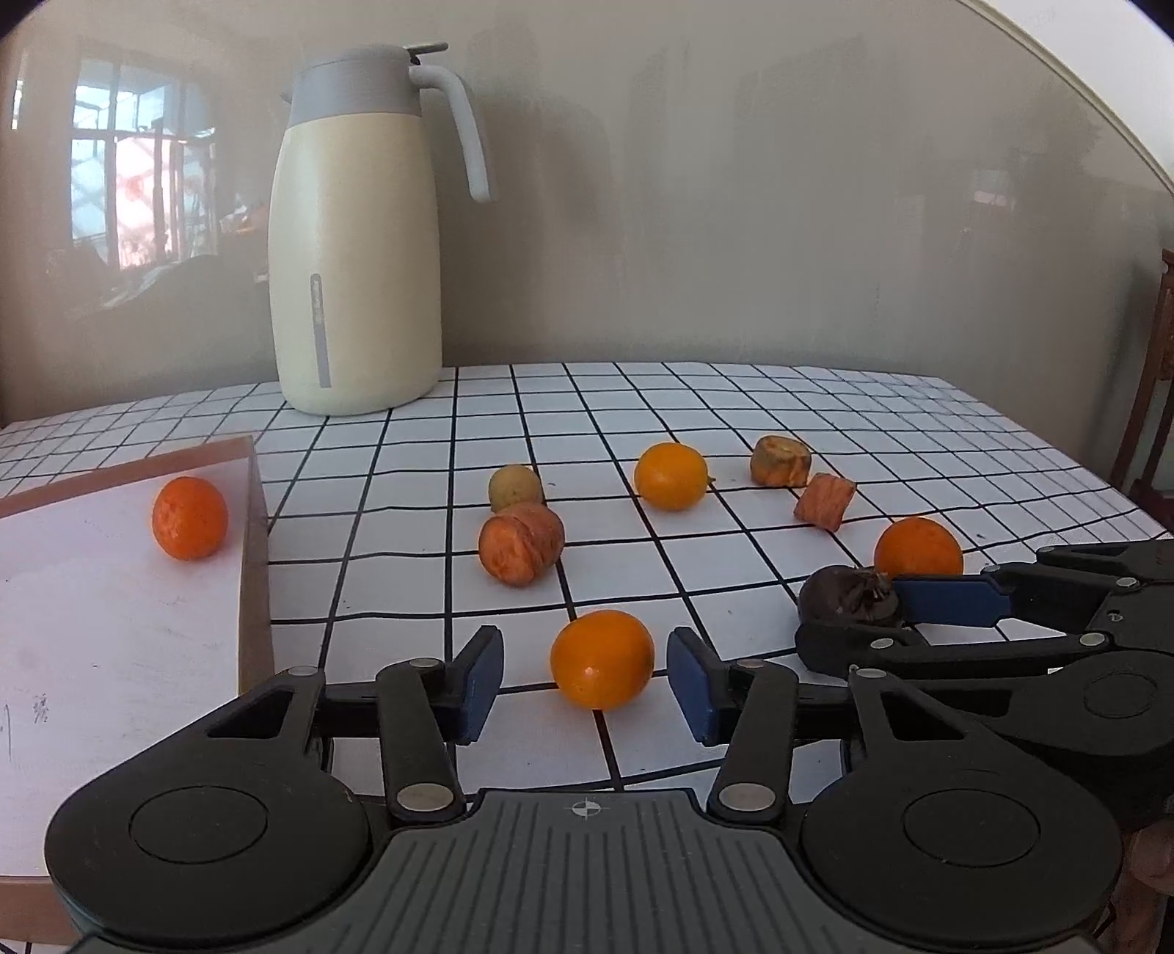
If this image were projected onto a thin translucent screen, which side of the grey lid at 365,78 would the smooth round orange citrus fruit at 670,472 seem to be on, right or left, to someone standing behind the screen? -> Left.
The grey lid would end up on which side, left or right, if the picture were turned through 360°? -> Left.
